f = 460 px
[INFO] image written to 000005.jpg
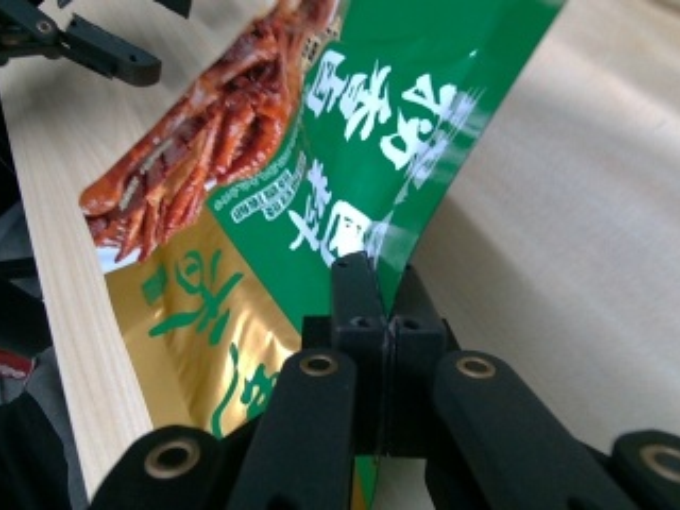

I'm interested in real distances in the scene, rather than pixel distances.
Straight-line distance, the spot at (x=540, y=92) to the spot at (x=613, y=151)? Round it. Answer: 3 cm
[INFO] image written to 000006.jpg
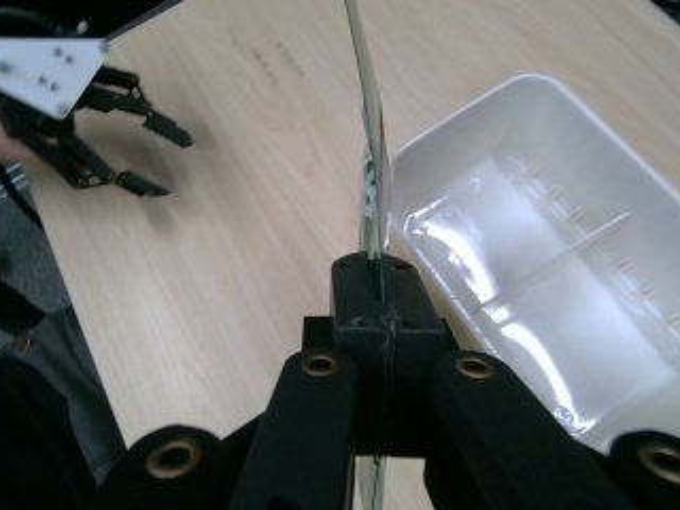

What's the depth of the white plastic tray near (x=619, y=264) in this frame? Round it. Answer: 36 cm
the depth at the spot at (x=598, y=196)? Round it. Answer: 34 cm
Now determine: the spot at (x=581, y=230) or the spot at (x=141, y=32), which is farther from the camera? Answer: The spot at (x=141, y=32)
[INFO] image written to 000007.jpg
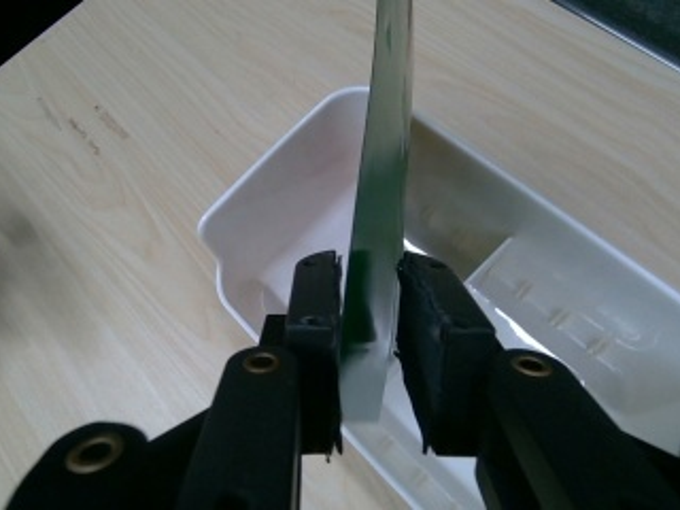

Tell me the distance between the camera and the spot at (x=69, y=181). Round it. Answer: 37 cm
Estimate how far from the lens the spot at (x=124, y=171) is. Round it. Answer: 37 cm
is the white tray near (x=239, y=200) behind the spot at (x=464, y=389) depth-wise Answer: Yep
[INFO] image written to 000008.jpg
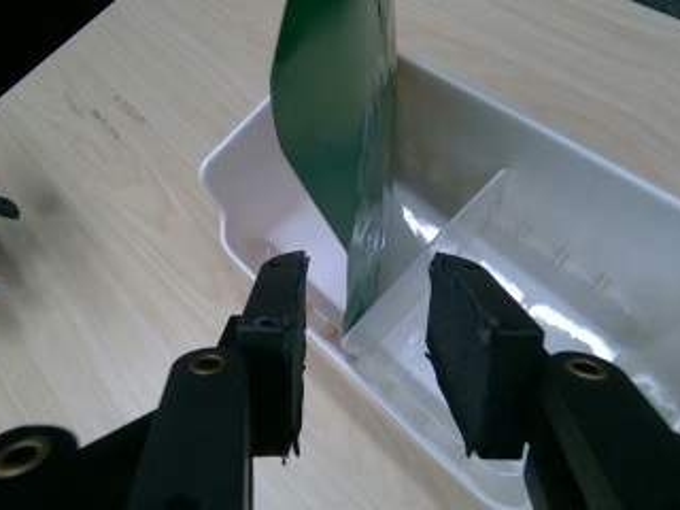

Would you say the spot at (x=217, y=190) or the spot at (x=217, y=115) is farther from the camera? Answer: The spot at (x=217, y=115)
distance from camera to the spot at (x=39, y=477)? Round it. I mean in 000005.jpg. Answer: 27 cm
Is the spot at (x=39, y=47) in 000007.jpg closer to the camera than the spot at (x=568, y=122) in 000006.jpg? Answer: Nope
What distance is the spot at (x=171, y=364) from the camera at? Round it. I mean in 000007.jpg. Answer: 31 cm
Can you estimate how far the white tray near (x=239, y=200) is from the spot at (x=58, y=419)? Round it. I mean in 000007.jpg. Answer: 21 cm
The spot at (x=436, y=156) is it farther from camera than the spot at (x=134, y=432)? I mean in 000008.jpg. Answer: Yep
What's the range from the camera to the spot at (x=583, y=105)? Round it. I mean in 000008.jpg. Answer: 32 cm
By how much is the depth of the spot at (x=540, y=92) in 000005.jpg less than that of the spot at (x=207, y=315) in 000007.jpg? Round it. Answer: 15 cm
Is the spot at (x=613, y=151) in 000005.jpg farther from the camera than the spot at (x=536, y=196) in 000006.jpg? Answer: Nope
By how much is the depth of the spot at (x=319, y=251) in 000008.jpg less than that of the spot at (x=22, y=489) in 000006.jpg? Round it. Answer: 6 cm
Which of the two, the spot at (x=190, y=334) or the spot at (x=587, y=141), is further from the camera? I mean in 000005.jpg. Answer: The spot at (x=190, y=334)
